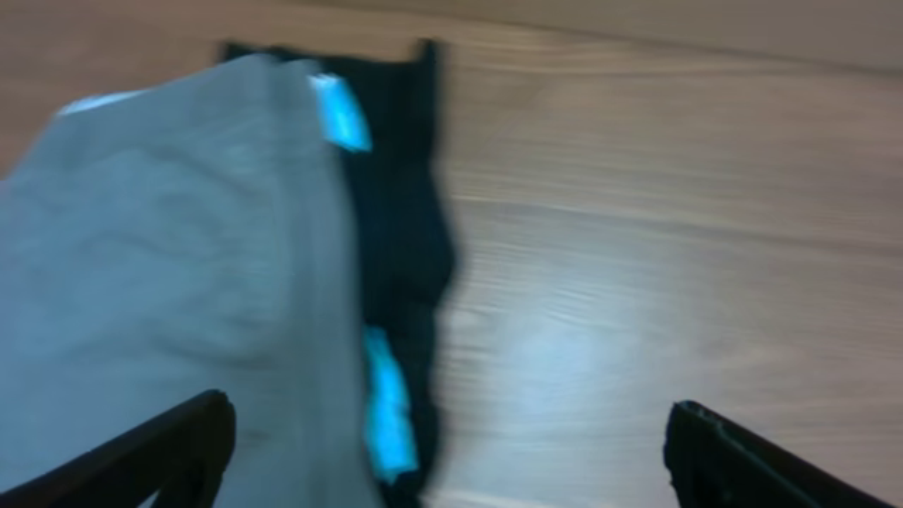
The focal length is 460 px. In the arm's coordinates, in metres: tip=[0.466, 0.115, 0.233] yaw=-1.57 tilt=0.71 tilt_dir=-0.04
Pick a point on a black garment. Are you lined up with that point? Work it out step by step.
Black garment: at (402, 226)
Spot straight below the gripper: (438, 386)
Offset right in the image ≈ -0.027 m
Offset up in the image ≈ 0.109 m
Image right, in the arm's axes = (cos(yaw), sin(yaw)) = (cos(-1.57), sin(-1.57)) = (0.001, -1.000)
Image up, in the arm's axes = (-sin(yaw), cos(yaw)) = (1.000, 0.001)
Move = offset right × image right + offset up × image up = -0.027 × (0.001, -1.000) + 0.109 × (1.000, 0.001) = (0.109, 0.027) m
New position = tip + move = (0.466, 0.115) + (0.109, 0.027) = (0.575, 0.142) m
Distance to move = √(0.109² + 0.027²) = 0.112 m
Lined up (within 0.02 m)? 0.112 ≥ 0.02, so no
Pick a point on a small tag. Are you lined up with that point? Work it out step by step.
Small tag: at (343, 119)
Spot straight below the gripper: (438, 386)
Offset right in the image ≈ -0.075 m
Offset up in the image ≈ 0.193 m
Image right, in the arm's axes = (cos(yaw), sin(yaw)) = (cos(-1.57), sin(-1.57)) = (0.001, -1.000)
Image up, in the arm's axes = (-sin(yaw), cos(yaw)) = (1.000, 0.001)
Move = offset right × image right + offset up × image up = -0.075 × (0.001, -1.000) + 0.193 × (1.000, 0.001) = (0.193, 0.075) m
New position = tip + move = (0.466, 0.115) + (0.193, 0.075) = (0.659, 0.190) m
Distance to move = √(0.193² + 0.075²) = 0.207 m
Lined up (within 0.02 m)? 0.207 ≥ 0.02, so no
